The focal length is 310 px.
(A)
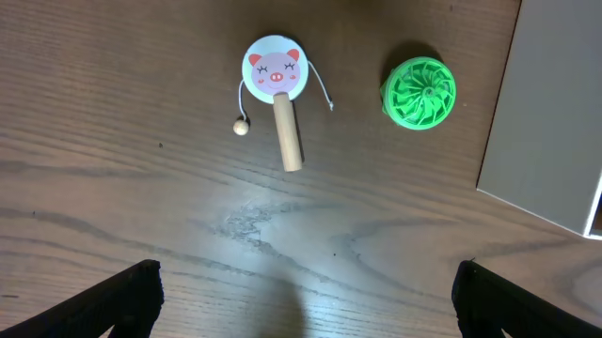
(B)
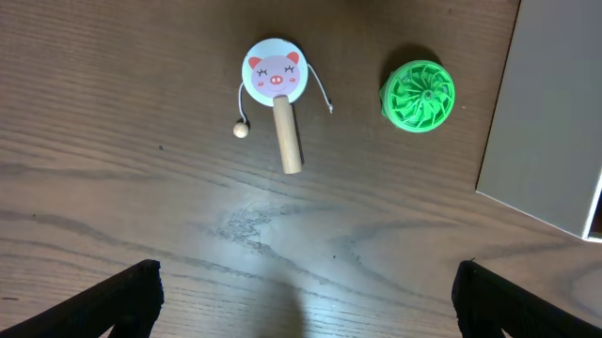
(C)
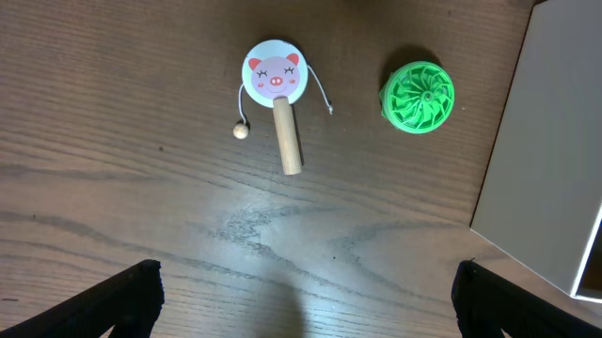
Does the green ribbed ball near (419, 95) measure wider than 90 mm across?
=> no
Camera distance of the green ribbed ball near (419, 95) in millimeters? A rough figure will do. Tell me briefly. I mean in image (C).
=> Maybe 217 mm.
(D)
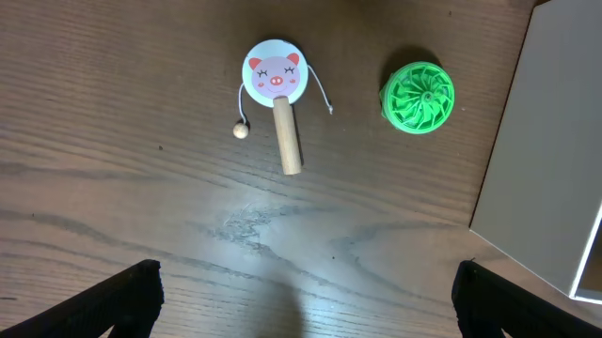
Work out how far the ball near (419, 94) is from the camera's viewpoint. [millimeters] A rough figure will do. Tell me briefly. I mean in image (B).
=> About 216 mm.
